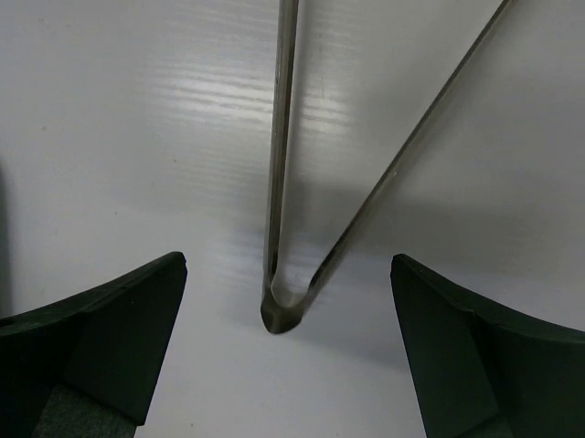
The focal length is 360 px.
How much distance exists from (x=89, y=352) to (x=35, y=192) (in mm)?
165

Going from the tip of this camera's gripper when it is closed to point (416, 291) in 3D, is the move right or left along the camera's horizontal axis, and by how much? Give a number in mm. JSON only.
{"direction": "right", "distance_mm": 44}

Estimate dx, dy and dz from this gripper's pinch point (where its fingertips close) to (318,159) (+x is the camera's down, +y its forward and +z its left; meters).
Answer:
(-0.046, 0.020, -0.014)

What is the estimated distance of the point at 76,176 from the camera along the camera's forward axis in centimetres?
19.7

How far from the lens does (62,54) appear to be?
0.591ft

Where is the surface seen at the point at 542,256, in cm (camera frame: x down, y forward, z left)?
(1.8, 16.1, -11.0)

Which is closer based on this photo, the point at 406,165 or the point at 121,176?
the point at 406,165

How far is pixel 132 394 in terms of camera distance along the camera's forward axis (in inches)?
4.15

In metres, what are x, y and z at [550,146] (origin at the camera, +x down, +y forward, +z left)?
(-0.030, 0.150, -0.105)

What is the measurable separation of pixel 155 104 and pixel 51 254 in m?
0.12

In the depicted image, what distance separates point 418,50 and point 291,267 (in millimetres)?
117

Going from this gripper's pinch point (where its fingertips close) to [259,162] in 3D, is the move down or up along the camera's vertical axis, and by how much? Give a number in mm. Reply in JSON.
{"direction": "up", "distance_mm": 45}

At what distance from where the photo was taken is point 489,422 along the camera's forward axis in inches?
2.92

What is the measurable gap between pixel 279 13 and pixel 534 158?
0.417ft

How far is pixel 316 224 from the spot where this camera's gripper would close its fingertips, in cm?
3.5

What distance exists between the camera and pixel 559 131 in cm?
14.8

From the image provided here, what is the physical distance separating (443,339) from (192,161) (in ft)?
0.46

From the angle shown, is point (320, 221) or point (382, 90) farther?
point (320, 221)

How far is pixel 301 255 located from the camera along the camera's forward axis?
0.18m

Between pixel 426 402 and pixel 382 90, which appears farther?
pixel 382 90

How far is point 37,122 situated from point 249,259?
138mm

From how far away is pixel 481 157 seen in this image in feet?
0.51

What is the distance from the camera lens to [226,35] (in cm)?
16.3

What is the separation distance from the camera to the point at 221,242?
0.623 feet

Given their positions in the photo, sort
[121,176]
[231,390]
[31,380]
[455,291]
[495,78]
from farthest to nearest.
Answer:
1. [231,390]
2. [121,176]
3. [495,78]
4. [455,291]
5. [31,380]

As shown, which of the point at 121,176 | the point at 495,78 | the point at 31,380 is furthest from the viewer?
the point at 121,176

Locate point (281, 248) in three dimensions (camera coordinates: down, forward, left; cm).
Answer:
(1.7, 18.4, 1.0)
